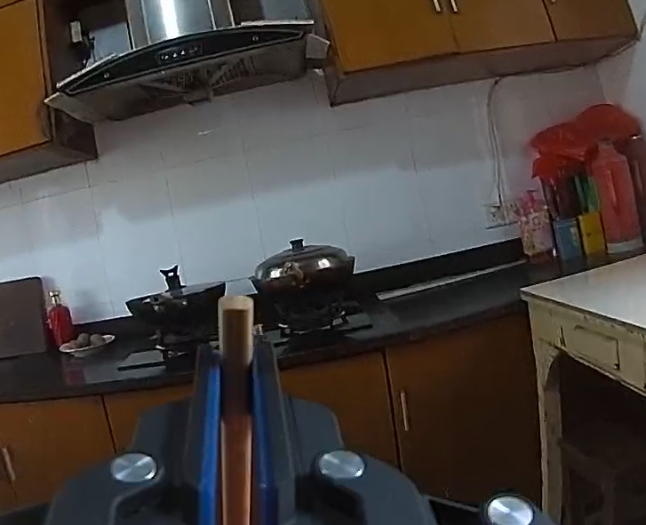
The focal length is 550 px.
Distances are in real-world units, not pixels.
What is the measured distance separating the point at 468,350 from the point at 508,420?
0.239 metres

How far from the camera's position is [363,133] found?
1.874m

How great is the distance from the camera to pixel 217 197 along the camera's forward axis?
6.099 ft

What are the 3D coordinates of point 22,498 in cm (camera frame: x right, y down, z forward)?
(-84.8, 71.7, 132.2)

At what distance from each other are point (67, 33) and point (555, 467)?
2067 millimetres

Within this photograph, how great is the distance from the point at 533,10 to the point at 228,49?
0.970m

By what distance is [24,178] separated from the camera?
1.829 metres

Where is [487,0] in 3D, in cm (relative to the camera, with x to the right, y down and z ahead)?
(53.7, -79.2, 150.7)

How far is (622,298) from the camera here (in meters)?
0.971

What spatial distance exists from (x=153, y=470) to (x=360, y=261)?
1.818 m

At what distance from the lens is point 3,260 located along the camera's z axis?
6.027 ft

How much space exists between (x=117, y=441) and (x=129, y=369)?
0.199 m

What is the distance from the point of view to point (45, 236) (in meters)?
1.839

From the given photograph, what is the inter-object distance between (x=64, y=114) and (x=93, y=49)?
40.6cm

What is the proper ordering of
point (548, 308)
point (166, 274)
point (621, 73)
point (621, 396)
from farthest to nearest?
point (621, 73), point (166, 274), point (621, 396), point (548, 308)

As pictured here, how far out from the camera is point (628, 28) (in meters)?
1.538

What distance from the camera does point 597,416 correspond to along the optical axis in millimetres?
1218

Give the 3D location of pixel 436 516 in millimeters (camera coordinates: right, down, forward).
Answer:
(19, 40, 78)

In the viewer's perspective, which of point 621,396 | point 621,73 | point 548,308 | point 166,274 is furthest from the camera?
point 621,73

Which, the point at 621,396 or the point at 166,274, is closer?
the point at 621,396

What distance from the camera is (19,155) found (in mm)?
1530

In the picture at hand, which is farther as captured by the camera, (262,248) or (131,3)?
(262,248)

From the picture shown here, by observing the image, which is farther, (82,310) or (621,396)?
(82,310)
